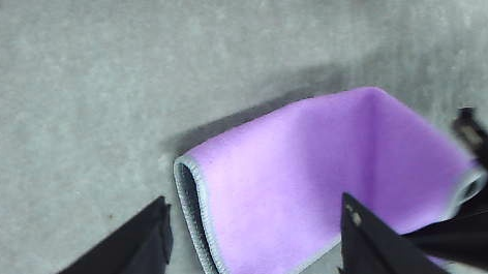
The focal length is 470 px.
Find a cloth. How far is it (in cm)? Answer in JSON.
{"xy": [260, 187], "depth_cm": 30.3}
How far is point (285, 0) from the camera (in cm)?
33.2
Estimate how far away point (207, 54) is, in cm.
30.2
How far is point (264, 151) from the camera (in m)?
0.30
